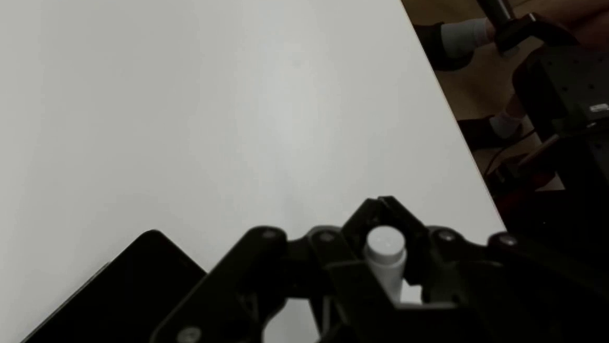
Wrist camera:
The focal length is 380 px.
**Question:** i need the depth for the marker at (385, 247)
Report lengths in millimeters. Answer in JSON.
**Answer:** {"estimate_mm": 122}

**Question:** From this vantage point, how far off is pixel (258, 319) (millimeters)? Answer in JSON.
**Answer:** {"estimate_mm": 94}

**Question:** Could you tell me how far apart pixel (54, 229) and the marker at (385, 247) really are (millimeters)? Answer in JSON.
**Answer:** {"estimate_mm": 251}

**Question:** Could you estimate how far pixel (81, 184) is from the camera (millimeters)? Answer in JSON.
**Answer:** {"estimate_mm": 288}

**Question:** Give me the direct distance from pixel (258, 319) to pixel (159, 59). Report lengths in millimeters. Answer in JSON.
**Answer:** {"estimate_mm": 311}

